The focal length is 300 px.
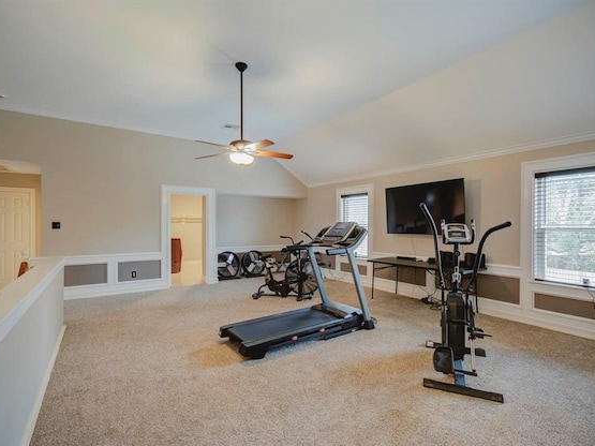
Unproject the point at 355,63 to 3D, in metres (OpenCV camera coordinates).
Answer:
(0.65, -1.79, 3.44)

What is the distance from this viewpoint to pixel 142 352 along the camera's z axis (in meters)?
3.23

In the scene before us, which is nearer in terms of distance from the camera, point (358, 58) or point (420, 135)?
point (358, 58)

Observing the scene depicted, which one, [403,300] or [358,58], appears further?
[403,300]

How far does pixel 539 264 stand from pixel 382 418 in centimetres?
342

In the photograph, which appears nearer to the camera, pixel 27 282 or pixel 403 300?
pixel 27 282

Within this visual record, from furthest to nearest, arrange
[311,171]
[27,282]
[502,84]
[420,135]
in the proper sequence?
1. [311,171]
2. [420,135]
3. [502,84]
4. [27,282]

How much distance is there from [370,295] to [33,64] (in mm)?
5968

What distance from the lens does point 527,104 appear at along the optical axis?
365 cm

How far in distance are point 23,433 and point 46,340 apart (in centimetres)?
111

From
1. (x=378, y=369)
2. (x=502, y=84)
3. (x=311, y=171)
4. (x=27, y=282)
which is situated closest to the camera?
(x=27, y=282)

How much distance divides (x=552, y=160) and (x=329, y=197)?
14.7 ft

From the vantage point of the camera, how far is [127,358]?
3.08 metres

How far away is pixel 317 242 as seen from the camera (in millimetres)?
4299

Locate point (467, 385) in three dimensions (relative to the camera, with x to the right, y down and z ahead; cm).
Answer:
(144, 138, 259)

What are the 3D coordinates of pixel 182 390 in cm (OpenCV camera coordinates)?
(-95, 138, 250)

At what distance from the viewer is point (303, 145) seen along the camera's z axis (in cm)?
662

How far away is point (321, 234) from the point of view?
4545 mm

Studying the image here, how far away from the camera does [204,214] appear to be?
698 cm

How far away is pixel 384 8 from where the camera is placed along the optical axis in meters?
2.56

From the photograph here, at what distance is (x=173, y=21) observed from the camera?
9.05 feet

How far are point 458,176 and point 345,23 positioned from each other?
10.9 feet

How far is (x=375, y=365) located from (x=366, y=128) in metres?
3.79
